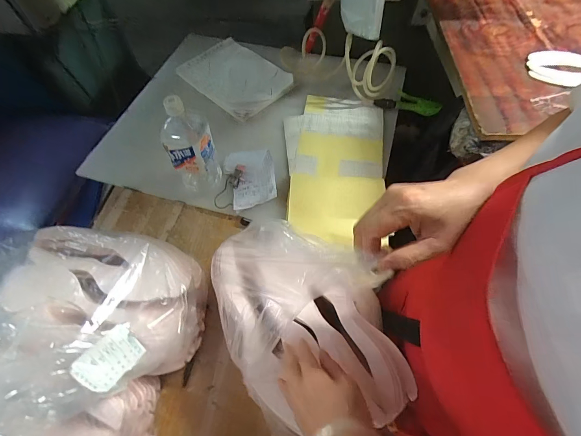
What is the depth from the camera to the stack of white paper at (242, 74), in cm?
87.1
